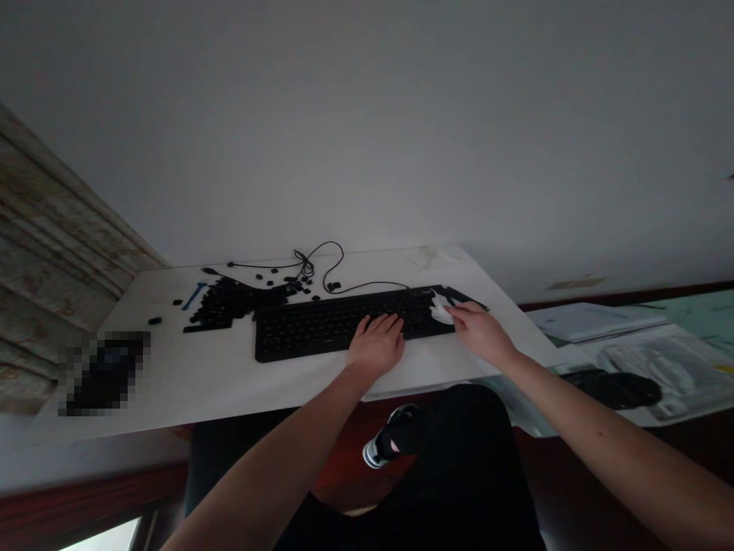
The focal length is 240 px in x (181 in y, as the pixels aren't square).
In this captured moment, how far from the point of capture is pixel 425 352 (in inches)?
17.94

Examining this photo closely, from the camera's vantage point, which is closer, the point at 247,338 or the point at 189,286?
the point at 247,338

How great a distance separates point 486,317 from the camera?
407 millimetres

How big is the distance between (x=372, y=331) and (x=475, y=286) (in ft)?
1.007

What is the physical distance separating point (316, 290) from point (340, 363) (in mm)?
221

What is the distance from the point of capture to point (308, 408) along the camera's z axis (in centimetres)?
30.8

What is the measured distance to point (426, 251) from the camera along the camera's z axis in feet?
2.168

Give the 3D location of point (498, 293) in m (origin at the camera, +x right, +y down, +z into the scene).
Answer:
(0.306, 0.055, 0.583)

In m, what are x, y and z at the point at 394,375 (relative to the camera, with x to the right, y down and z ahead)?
(0.049, 0.244, 0.446)

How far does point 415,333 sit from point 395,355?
96mm

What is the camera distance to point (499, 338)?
0.387 metres

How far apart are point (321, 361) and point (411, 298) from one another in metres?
0.252

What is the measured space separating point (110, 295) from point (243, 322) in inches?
12.05

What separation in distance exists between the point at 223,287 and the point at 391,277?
405 mm

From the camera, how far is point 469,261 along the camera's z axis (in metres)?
0.646

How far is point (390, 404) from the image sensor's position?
107.1 cm

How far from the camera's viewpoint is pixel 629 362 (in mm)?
635

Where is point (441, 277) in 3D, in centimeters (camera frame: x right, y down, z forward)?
(18.1, 0.5, 60.0)

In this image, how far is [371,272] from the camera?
1.971 feet
